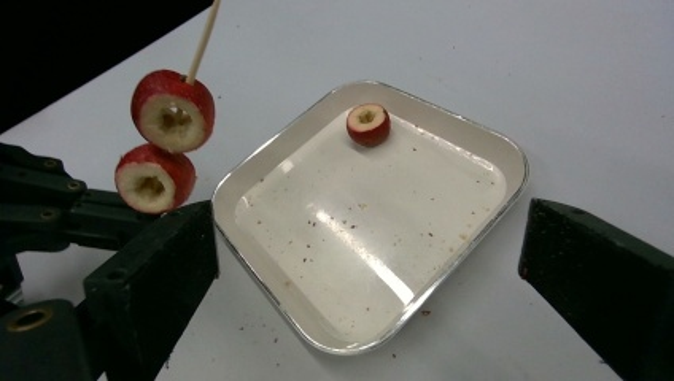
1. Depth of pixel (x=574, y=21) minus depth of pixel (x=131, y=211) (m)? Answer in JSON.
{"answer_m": 0.099}
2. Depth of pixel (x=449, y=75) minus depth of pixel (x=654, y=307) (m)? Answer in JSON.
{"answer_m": 0.202}
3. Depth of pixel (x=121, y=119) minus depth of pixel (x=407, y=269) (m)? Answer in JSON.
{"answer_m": 0.183}
